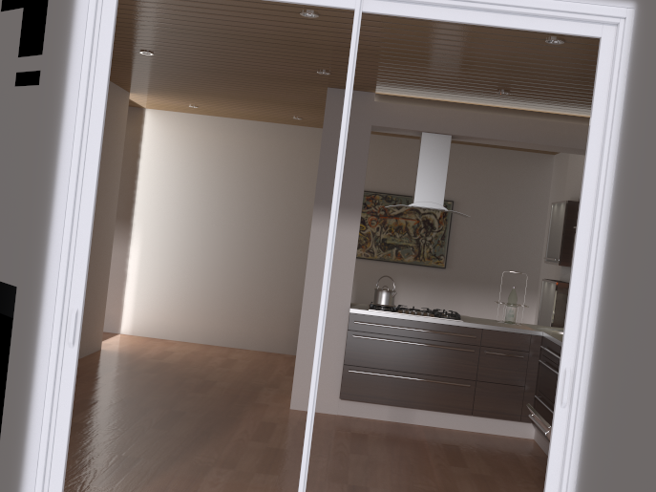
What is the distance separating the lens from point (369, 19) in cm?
464

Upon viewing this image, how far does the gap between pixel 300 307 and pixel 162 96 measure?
9.57 feet

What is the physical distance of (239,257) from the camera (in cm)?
1005

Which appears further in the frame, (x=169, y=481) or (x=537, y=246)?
(x=537, y=246)

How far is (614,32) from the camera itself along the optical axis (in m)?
3.59

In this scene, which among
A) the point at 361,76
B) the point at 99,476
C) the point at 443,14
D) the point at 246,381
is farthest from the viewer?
the point at 246,381

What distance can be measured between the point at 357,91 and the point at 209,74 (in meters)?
1.25

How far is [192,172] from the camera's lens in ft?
33.0

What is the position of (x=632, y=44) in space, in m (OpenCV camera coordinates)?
(1.27, -0.84, 3.54)

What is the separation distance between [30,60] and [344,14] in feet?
5.69

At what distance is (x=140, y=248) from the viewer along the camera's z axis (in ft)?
33.1

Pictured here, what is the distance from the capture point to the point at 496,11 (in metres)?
3.61

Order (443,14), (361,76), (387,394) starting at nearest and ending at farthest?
(443,14) < (361,76) < (387,394)

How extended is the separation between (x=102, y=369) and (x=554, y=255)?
4342 millimetres

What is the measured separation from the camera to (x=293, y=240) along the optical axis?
10.0 meters

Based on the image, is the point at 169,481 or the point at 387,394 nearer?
the point at 169,481

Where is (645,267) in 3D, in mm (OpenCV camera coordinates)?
(1331, 92, 3551)

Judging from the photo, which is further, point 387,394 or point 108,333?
point 108,333

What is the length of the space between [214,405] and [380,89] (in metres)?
2.89

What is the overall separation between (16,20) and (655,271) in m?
2.92

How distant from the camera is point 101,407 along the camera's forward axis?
638 cm

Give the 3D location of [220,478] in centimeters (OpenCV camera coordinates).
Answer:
(-64, 137, 500)

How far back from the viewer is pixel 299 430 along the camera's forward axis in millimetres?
6390
